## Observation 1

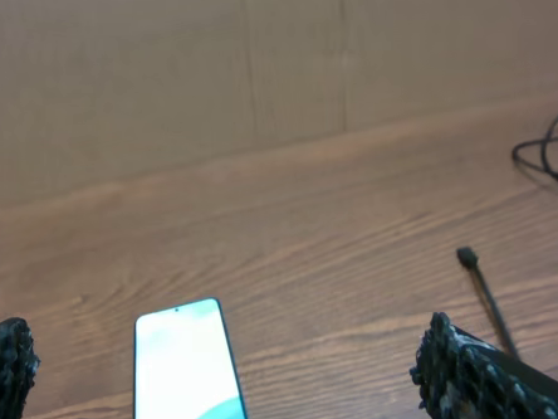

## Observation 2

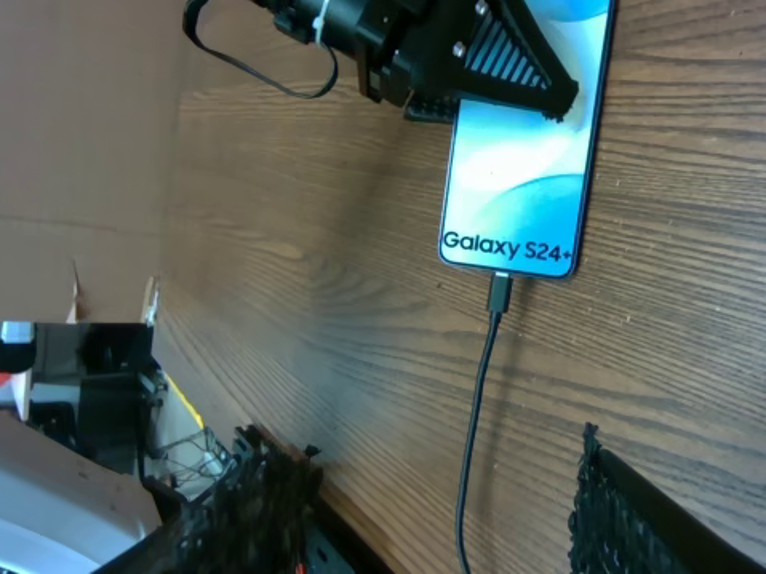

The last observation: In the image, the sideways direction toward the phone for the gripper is right.
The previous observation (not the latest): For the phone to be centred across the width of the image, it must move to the right.
